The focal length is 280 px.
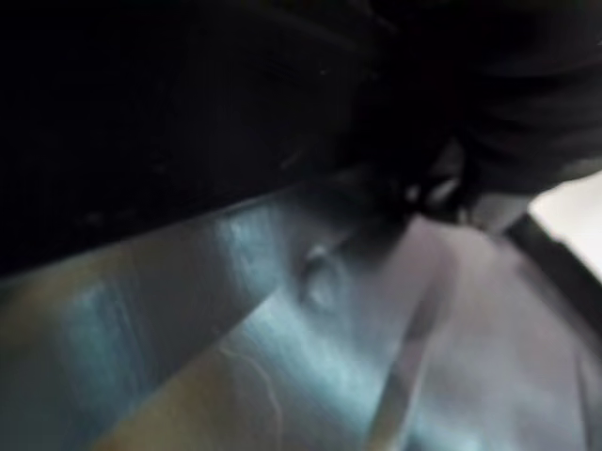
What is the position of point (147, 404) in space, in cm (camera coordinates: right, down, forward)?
(-5.6, 6.0, 9.8)

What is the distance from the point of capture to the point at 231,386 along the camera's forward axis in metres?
0.096

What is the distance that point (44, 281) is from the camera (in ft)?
0.331

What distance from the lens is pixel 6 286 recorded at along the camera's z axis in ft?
0.309

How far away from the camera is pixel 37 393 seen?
8.7cm

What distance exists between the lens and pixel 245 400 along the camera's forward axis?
0.094 meters

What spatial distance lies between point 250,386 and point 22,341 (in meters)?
0.075

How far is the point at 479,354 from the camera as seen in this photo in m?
0.133

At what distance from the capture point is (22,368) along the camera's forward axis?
8.7cm

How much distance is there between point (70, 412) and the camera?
8.9 centimetres

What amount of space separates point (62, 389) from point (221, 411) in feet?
0.171

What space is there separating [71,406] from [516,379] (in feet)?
0.606

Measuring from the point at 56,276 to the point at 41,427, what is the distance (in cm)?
4.9

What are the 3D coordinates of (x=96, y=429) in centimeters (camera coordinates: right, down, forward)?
(-6.8, 6.4, 9.0)

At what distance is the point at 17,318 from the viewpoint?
9.2cm

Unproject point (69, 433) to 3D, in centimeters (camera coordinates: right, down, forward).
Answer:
(-7.4, 6.2, 8.5)
